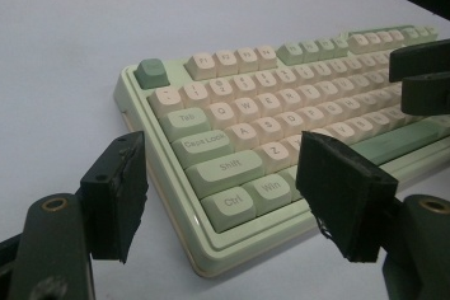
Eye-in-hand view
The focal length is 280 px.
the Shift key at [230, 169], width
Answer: ~1.6 cm
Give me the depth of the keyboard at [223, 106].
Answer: ~17.3 cm
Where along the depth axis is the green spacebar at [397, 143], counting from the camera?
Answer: ~18.0 cm
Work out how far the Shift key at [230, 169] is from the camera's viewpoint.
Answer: ~14.2 cm
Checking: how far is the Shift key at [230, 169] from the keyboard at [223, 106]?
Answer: ~4.8 cm
